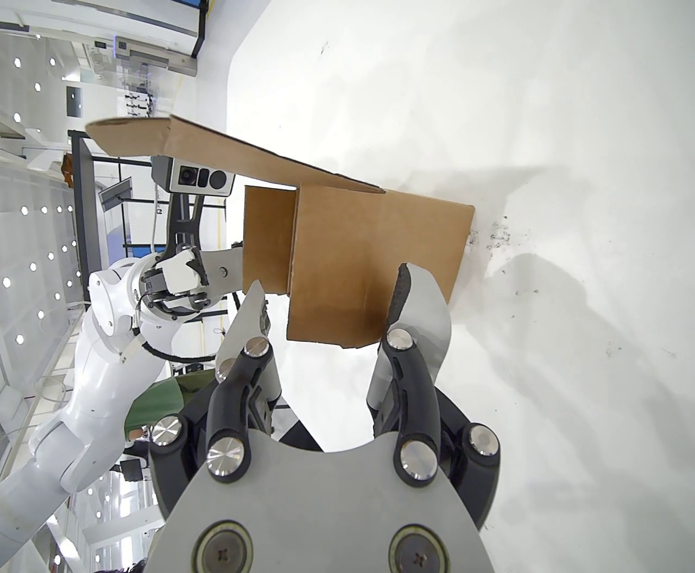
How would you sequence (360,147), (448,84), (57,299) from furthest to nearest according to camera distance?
(57,299) > (360,147) > (448,84)

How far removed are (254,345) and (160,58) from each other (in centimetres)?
419.3

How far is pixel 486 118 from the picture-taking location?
0.466ft

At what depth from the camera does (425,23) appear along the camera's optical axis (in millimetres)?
165

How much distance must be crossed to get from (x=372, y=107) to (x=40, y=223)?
20.429ft

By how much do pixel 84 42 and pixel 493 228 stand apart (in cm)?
454.1

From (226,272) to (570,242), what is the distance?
0.229 metres

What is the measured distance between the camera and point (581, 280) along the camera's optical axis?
11.2 cm

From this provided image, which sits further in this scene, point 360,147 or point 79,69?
point 79,69

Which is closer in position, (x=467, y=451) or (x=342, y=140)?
(x=467, y=451)

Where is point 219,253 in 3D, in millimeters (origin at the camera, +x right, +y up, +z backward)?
(-92, 20, -217)

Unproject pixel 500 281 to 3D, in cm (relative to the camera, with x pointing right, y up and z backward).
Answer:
(9.7, -0.2, -14.4)

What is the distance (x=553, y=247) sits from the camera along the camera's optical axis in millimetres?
122

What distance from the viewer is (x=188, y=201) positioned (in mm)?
254

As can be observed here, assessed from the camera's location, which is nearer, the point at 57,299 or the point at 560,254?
the point at 560,254

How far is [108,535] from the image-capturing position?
11.728ft

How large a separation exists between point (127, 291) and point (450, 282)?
289 mm

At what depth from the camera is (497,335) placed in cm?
14.8

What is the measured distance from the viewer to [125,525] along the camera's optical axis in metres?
3.670

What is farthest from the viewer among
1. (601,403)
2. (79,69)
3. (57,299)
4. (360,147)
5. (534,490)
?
(57,299)

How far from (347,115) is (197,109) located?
146.58 inches

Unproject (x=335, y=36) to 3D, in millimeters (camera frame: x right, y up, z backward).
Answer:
(6, 240, -246)

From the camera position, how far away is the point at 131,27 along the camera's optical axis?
2.486 m
